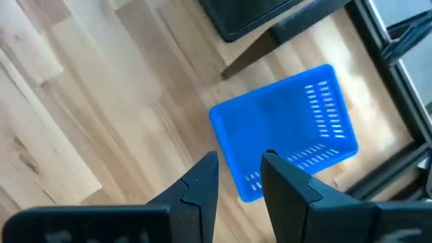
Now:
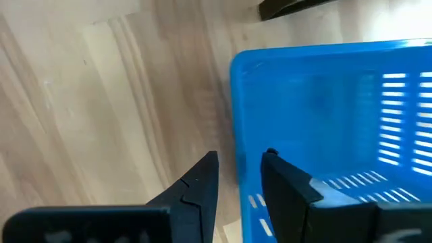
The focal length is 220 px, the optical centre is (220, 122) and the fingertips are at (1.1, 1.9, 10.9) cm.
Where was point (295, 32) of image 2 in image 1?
[246, 81]
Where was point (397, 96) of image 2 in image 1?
[316, 99]
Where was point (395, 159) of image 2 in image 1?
[325, 133]
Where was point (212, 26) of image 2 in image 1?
[200, 92]
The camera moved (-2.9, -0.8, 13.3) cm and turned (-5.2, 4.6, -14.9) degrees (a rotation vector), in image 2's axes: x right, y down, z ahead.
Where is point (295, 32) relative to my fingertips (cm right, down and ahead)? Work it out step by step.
In image 1: (246, 81)
Lens distortion: small
Corrected for the turn = (246, 81) rotated by (5.2, -4.6, 14.9) degrees = (241, 67)
Disparity in x = 241 − 295 = -54 px
Pixels from centre = 241 − 220 = 21 px
Depth = (focal length × move right − pixels from centre × move ahead) ÷ disparity = (220 × (-2.9) − 21 × 13.3) ÷ (-54) = (-638 − 279.3) ÷ (-54) = -917.3 ÷ (-54) = 17.0 cm
Right of the camera = (x − centre x) × depth ÷ focal length = (295 − 220) × 17.0 ÷ 220 = 5.8 cm
Down from the camera = (y − centre y) × depth ÷ focal length = (32 − 122) × 17.0 ÷ 220 = -7.0 cm
Offset = (right, down, depth) − fingertips = (5.8, -7.0, 17.0) − (1.1, 1.9, 10.9) = (4.7, -8.9, 6.1) cm
Between the fingers? no
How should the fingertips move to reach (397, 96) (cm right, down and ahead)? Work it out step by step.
In image 1: (316, 99)
Lens distortion: small
Corrected for the turn = (316, 99) rotated by (5.2, -4.6, 14.9) degrees = (302, 103)
Disparity in x = 302 − 397 = -95 px
Pixels from centre = 302 − 220 = 82 px
Depth = (focal length × move right − pixels from centre × move ahead) ÷ disparity = (220 × (-2.9) − 82 × 13.3) ÷ (-95) = (-638 − 1090.6) ÷ (-95) = -1728.6 ÷ (-95) = 18.2 cm
Right of the camera ≈ 14.9 cm
Down from the camera ≈ -2.2 cm
Offset = (right, down, depth) − fingertips = (14.9, -2.2, 18.2) − (1.1, 1.9, 10.9) = (13.8, -4.1, 7.3) cm
Between the fingers? no
